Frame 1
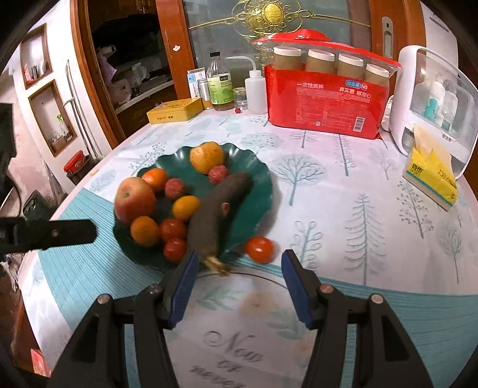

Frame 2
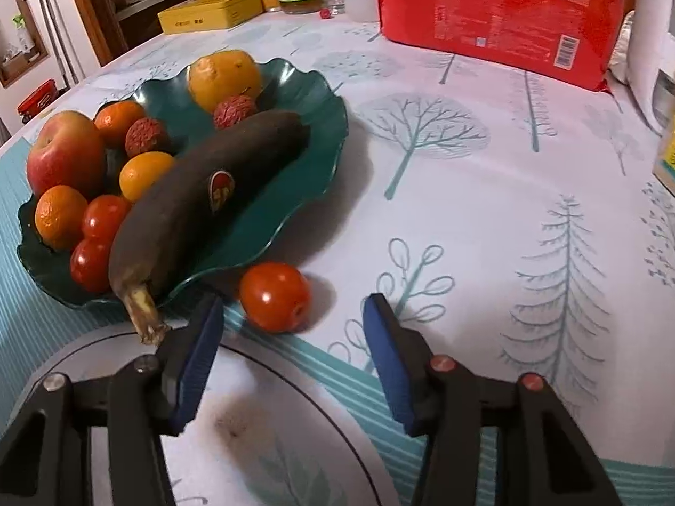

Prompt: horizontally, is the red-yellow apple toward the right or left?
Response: left

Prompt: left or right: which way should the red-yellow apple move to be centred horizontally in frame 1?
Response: right

